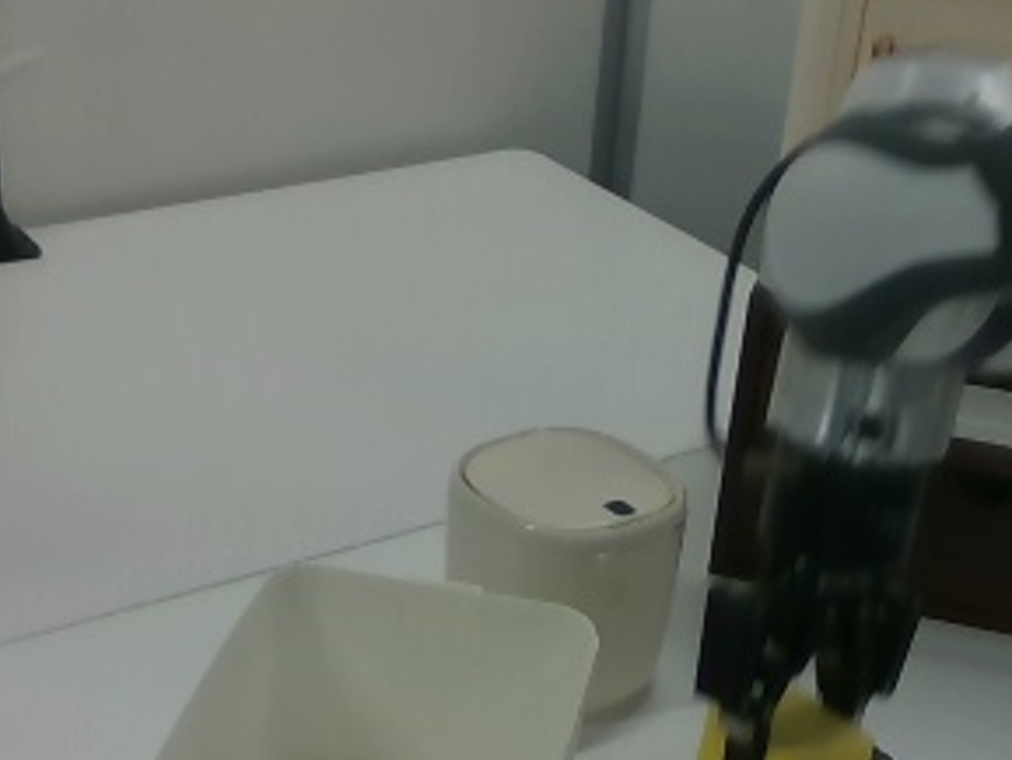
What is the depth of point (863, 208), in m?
0.832
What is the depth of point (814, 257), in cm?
84.8
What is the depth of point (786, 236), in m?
0.860
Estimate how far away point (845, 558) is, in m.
1.000
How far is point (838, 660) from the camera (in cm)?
105.6
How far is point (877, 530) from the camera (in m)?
0.999
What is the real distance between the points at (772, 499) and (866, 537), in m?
0.050
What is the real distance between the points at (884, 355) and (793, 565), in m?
0.156
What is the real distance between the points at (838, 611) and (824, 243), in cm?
24.1
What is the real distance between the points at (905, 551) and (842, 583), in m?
0.035
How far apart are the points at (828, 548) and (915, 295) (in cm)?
19.3
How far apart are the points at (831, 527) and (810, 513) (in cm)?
1.2
